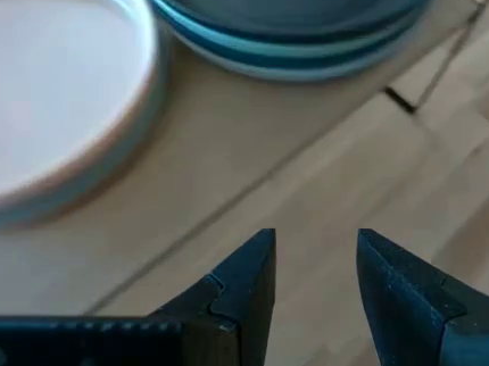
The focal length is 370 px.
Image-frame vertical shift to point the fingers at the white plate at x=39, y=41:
Up.
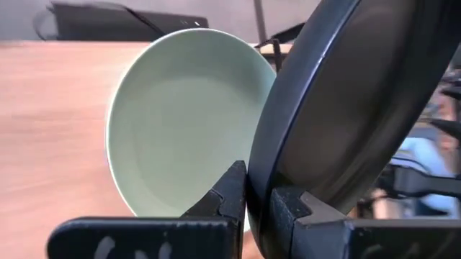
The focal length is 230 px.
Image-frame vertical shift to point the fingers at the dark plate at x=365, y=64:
Up.
